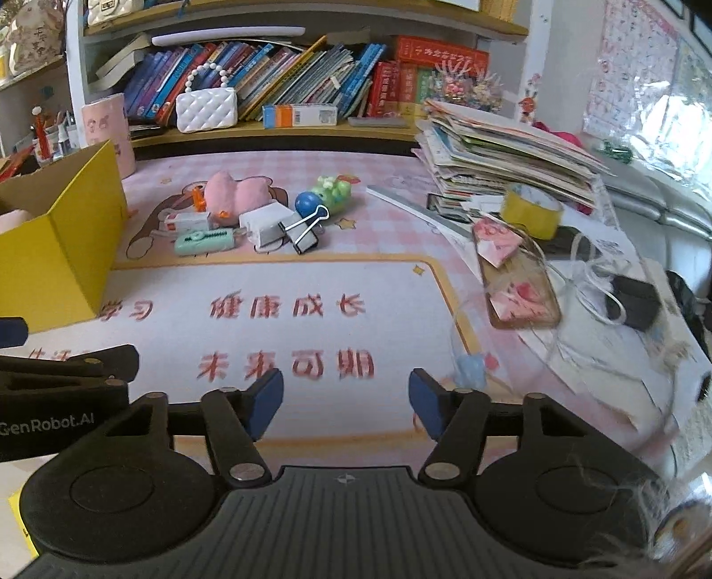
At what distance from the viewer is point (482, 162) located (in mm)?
411

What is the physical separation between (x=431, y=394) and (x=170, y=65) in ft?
2.539

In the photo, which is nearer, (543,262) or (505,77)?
(543,262)

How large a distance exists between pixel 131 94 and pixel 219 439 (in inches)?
32.16

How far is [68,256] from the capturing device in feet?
0.687

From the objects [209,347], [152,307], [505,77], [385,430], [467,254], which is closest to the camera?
[385,430]

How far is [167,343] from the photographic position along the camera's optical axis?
0.819 ft

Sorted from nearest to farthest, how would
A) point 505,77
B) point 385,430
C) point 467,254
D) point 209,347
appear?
point 385,430, point 209,347, point 467,254, point 505,77

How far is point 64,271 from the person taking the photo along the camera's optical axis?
0.212 meters

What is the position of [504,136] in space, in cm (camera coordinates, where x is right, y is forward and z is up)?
(22.9, 39.8, 23.0)

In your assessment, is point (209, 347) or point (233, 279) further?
point (233, 279)

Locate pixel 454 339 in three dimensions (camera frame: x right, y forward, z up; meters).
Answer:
(0.096, 0.278, -0.038)

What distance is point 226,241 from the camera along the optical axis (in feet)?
1.118

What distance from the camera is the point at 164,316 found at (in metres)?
0.271

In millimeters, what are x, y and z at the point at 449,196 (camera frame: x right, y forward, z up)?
(161, 478, 153)

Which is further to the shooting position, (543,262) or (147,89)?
(147,89)

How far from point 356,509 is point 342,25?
0.805m

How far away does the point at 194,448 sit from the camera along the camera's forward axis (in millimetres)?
173

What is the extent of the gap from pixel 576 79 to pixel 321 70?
0.858m

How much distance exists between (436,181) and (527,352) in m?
0.341

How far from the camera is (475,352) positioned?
269mm

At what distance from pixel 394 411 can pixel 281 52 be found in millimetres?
683

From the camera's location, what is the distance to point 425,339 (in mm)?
277
